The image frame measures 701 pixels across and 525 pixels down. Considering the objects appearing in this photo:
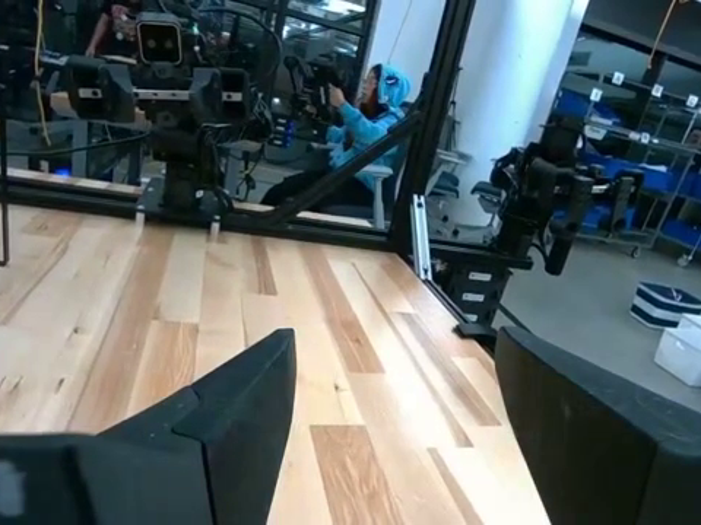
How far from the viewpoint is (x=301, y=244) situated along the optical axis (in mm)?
768

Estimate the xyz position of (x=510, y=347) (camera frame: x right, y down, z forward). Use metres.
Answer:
(0.033, 0.018, 0.098)

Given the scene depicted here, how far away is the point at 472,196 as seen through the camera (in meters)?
4.542

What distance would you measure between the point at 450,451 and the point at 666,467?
0.344 m

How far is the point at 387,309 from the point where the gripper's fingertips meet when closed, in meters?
0.495

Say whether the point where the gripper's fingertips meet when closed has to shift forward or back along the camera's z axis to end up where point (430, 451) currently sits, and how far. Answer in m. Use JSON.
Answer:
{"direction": "forward", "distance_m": 0.261}

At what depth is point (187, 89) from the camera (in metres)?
0.538

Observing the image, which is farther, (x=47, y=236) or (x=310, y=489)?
(x=47, y=236)

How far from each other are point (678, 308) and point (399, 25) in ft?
11.271

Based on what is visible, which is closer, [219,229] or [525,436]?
[525,436]

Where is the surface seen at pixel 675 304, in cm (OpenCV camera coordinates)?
(236.6, 30.3, 337.3)

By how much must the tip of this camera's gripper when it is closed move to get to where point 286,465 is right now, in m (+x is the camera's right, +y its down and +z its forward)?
(-0.056, 0.120, 0.215)

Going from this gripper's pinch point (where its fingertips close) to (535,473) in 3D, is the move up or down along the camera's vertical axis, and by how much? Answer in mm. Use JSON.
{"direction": "down", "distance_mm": 20}

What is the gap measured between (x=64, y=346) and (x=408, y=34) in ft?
15.720

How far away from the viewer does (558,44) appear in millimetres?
4168

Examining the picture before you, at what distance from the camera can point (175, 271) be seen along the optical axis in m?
0.572

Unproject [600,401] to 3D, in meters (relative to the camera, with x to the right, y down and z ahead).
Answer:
(0.037, 0.021, 0.068)

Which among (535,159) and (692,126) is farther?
(692,126)

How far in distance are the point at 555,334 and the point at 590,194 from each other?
2.354 metres

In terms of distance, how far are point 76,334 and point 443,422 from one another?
12.88 inches

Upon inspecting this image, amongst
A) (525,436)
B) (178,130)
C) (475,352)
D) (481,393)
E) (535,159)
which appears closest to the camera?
(525,436)

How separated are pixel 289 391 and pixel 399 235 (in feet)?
2.427

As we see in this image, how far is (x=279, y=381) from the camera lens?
8.7 centimetres

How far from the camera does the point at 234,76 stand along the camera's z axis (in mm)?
543

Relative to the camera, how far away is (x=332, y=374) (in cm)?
43.9

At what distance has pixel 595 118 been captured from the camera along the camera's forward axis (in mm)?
4823

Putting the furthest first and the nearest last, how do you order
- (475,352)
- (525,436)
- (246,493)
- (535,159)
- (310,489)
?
(535,159) > (475,352) > (310,489) > (525,436) > (246,493)
